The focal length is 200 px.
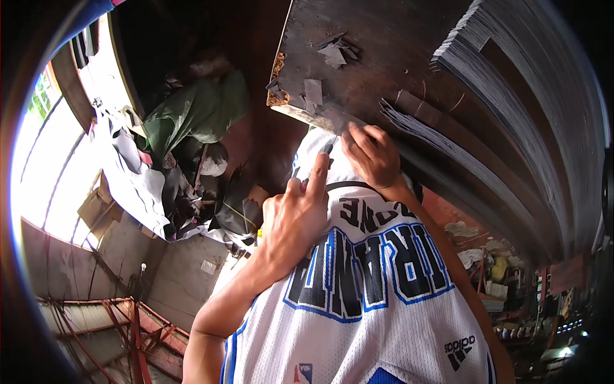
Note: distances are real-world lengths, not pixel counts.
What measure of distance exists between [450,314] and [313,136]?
1.540ft

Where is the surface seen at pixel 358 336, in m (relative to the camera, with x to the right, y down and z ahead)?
(0.033, 0.115, 0.124)

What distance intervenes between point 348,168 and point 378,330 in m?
0.293

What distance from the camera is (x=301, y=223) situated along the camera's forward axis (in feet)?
0.716

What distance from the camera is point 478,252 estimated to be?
6.417 ft

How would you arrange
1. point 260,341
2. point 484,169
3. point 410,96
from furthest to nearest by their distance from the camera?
point 484,169
point 410,96
point 260,341

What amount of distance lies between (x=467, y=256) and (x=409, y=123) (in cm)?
295.8

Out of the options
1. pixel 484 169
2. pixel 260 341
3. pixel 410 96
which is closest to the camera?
pixel 260 341

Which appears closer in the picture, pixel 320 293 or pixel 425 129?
pixel 320 293

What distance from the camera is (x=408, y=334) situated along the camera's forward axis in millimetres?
120

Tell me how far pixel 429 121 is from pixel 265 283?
0.331m

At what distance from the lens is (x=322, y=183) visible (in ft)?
0.772

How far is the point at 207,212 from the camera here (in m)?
2.270

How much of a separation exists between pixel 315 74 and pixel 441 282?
0.332 metres

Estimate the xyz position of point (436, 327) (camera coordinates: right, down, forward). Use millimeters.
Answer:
(106, 121, 121)

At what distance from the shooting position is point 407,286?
6.27 inches

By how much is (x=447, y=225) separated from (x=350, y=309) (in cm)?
236.6

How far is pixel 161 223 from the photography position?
48.51 inches

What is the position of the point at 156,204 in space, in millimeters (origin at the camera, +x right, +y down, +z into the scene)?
(-1255, 94, 1145)

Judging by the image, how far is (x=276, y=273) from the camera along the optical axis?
8.90 inches

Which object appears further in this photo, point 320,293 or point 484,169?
point 484,169

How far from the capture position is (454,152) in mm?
274
